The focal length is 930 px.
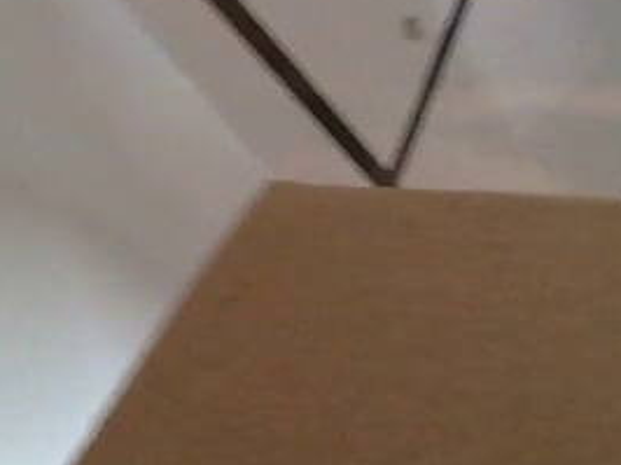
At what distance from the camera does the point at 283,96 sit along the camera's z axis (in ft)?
0.432

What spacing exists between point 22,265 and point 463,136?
0.312 feet

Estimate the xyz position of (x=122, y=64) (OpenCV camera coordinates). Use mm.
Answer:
(-22, -19, 109)

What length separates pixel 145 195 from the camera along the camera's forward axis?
11.3cm

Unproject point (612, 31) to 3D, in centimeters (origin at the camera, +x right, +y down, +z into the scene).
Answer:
(6.8, -4.5, 21.9)

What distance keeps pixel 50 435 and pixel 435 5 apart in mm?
96

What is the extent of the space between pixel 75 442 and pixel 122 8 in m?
0.051

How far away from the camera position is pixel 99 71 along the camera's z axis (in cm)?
10.6

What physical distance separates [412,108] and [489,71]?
0.026 m

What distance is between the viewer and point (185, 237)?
120mm

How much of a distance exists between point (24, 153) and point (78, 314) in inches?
0.78

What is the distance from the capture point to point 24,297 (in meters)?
0.101

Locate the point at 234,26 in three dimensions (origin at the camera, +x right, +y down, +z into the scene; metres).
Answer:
(-0.010, -0.026, 0.123)

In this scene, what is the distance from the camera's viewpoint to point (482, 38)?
0.569 feet

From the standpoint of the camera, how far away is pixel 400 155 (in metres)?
0.157

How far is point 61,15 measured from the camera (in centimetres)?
10.1

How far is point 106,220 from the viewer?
0.109m
